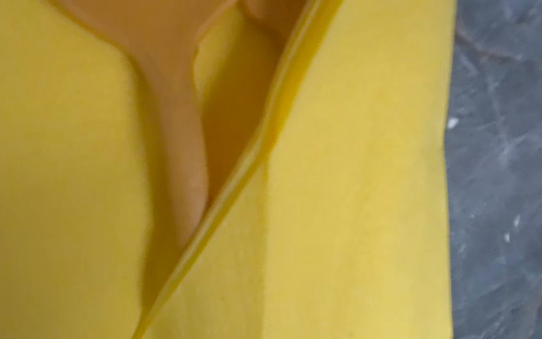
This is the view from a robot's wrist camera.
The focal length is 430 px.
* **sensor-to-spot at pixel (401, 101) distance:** 10.1 centimeters
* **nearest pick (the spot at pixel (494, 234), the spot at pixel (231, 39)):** the spot at pixel (231, 39)
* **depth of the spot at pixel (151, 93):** 7.0 centimeters
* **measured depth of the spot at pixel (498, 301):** 13.6 centimeters
